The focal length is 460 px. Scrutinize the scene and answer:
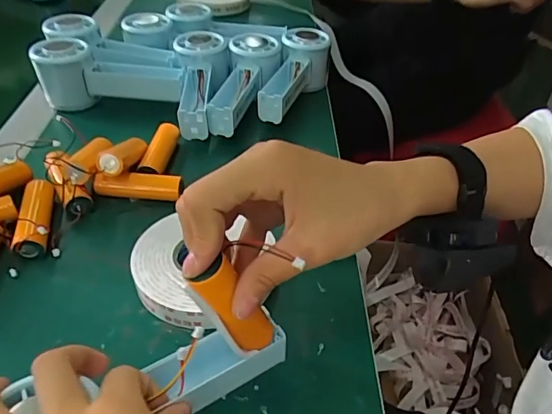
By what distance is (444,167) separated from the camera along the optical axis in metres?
0.27

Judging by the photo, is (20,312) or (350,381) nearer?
(350,381)

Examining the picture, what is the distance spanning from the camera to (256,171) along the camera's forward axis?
0.20 metres

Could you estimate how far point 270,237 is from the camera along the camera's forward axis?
0.26m

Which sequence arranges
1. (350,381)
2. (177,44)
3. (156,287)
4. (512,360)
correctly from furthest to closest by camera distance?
(512,360), (177,44), (156,287), (350,381)

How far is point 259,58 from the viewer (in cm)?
51.5

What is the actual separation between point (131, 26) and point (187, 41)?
0.08m

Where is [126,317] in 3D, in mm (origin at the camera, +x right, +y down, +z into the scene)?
(-100, 75, 320)

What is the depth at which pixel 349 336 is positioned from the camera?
310 millimetres

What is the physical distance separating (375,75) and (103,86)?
0.50 metres

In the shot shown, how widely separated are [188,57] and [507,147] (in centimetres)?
33.9

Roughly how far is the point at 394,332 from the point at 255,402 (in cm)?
58.1

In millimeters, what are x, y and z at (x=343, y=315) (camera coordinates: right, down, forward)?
(48, 76, 319)

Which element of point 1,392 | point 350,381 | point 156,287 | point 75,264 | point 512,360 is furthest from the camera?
point 512,360

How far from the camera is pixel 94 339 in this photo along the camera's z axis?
309mm

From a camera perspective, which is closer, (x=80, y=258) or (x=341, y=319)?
(x=341, y=319)

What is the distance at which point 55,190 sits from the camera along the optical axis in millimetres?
396

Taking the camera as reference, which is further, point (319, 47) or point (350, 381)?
point (319, 47)

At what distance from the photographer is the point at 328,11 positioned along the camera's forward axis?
121.2 centimetres

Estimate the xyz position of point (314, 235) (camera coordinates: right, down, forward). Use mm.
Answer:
(18, 13, 214)

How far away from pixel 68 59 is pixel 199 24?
0.17 meters

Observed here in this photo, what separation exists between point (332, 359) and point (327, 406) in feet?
0.10

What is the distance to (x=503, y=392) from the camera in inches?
28.10
